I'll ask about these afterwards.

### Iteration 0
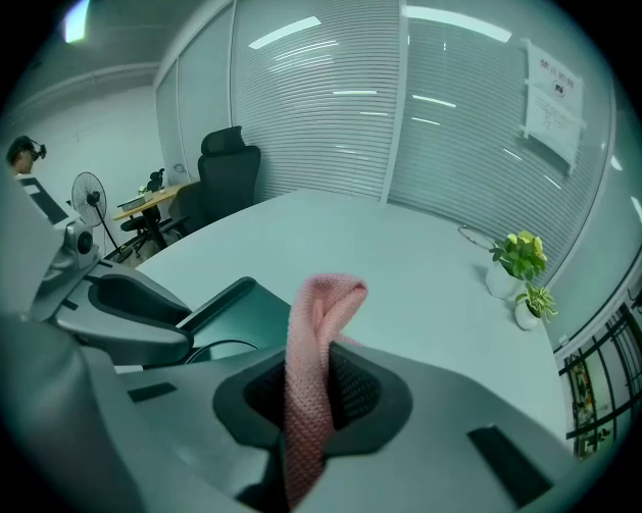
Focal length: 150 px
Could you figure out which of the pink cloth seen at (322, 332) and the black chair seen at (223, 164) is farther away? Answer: The black chair.
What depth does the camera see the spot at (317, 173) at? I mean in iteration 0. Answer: About 76.3cm from the camera.

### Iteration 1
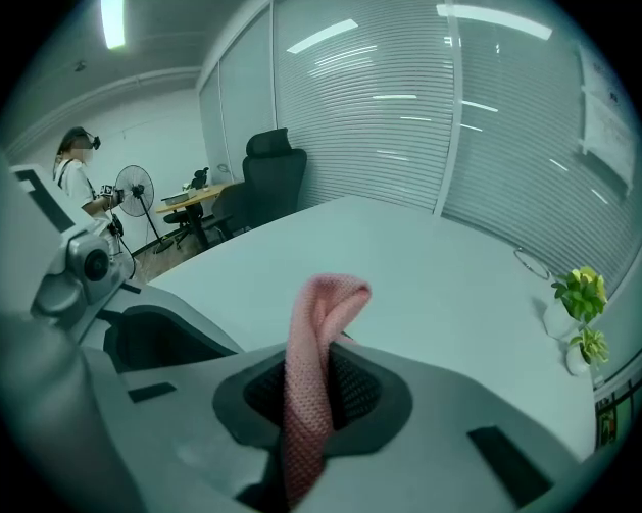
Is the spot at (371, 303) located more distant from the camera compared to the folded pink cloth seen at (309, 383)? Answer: Yes.
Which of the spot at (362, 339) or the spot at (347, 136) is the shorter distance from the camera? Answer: Closer: the spot at (362, 339)
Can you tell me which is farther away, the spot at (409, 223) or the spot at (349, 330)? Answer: I'd go with the spot at (409, 223).
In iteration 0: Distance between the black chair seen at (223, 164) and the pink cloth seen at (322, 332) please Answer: approx 115.6cm
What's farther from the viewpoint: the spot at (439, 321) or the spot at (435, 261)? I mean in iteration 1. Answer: The farther one is the spot at (435, 261).
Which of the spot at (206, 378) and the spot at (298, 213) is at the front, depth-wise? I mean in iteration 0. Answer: Should be the spot at (206, 378).
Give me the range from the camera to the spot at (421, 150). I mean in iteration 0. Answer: I'd say 49.8cm.
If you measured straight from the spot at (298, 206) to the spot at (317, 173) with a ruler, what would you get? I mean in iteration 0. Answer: Looks like 32.6cm.
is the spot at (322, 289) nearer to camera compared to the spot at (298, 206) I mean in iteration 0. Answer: Yes.
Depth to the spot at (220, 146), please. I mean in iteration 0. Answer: Roughly 75.3cm from the viewpoint.
